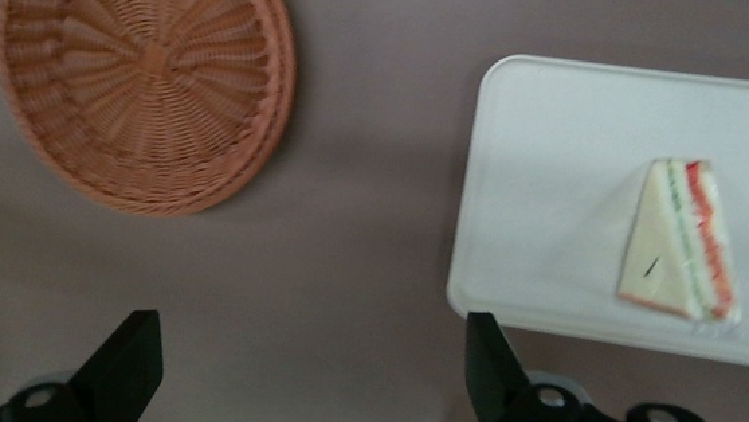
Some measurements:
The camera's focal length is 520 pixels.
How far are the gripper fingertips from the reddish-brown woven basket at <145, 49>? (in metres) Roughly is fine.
0.43 m
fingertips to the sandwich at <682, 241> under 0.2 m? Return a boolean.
False
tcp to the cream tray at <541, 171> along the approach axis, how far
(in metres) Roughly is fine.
0.33 m
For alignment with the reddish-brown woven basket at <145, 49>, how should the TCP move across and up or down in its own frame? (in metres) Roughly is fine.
Left 0.19 m / up 0.09 m
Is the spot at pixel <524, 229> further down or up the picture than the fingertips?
Up
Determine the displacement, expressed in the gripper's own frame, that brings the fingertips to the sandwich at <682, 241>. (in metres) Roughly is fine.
Right 0.29 m / down 0.07 m / forward 0.26 m
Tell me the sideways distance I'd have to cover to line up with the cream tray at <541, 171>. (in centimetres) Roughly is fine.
Right 19 cm
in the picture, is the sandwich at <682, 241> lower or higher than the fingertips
Higher
